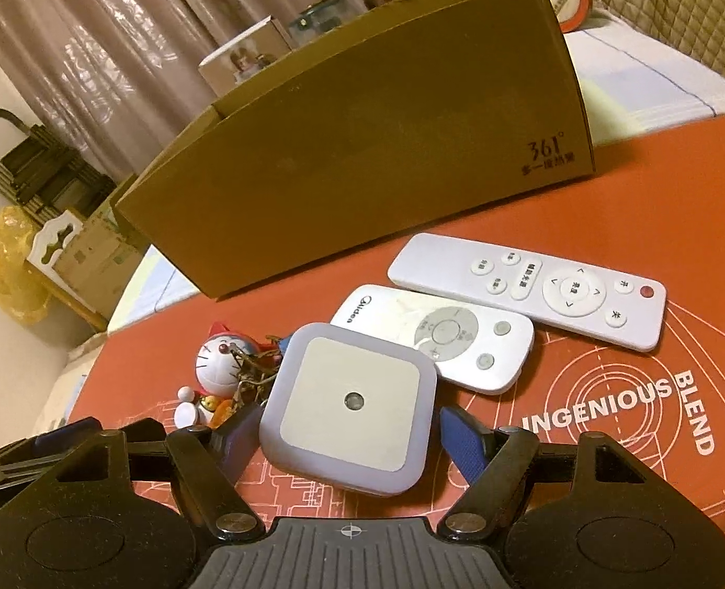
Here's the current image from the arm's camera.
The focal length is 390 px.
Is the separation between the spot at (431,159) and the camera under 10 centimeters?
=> No.
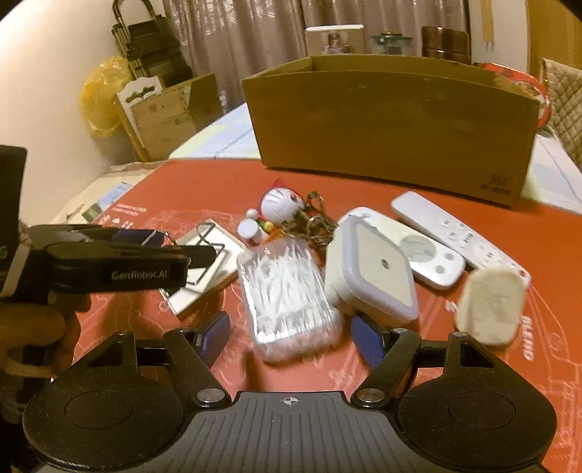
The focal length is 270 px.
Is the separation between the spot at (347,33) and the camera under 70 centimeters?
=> Yes.
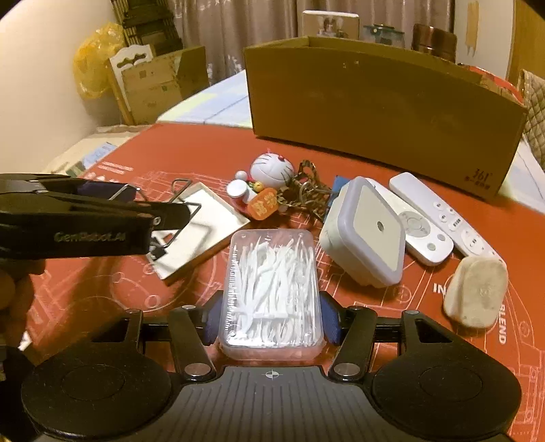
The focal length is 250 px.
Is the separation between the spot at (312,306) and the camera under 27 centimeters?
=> Yes.
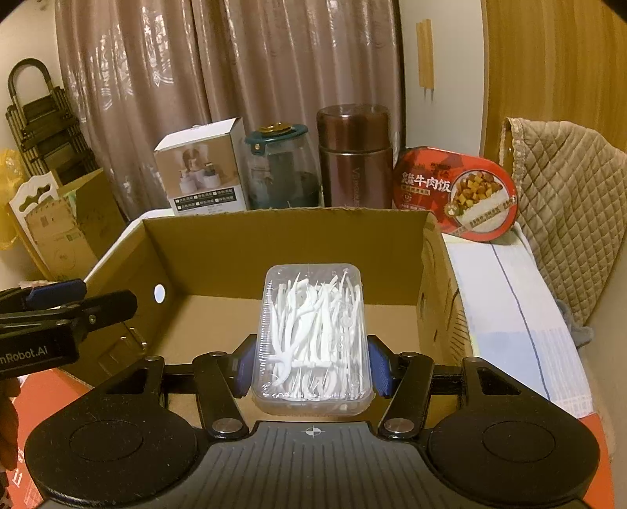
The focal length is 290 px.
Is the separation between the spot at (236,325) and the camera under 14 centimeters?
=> No.
